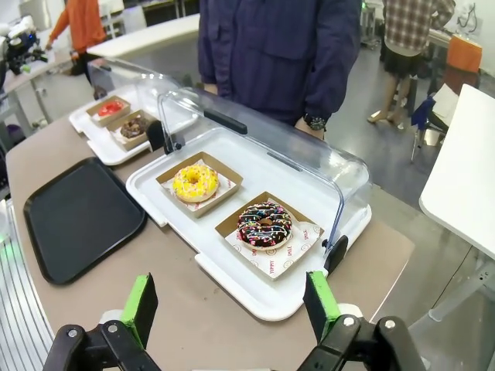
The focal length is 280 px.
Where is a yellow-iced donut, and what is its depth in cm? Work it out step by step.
Pixel: (196, 183)
Endpoints: (172, 183), (219, 183)
Size in the image = 219 - 172 = 47 px
Real size ≈ 9.6 cm
Depth = focal length × real size / size in the image = 280 × 9.6 / 47 = 57.2 cm
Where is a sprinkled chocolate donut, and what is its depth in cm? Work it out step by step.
Pixel: (265, 223)
Endpoints: (237, 226), (291, 226)
Size in the image = 291 - 237 = 54 px
Real size ≈ 9.2 cm
Depth = focal length × real size / size in the image = 280 × 9.2 / 54 = 47.7 cm
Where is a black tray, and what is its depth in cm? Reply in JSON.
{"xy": [83, 216], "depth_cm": 55.2}
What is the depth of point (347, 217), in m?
0.386
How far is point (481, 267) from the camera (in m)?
0.545
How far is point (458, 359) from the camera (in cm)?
92.4
